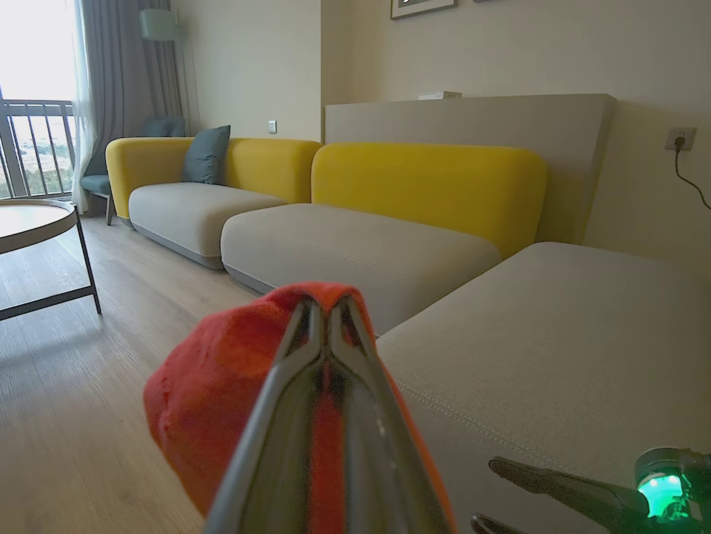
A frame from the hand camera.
From the lens, the surface at (216, 58) is about 2.71 metres away.
The direct distance between the surface at (381, 308) and the surface at (216, 58) works out to 2.66 metres.
The distance between the lens and the surface at (381, 308) is 1.10 metres.
The surface at (704, 379) lies at roughly 0.57 metres from the camera.
Of the surface at (447, 37) and the surface at (267, 256), the one in front from the camera's view is the surface at (267, 256).
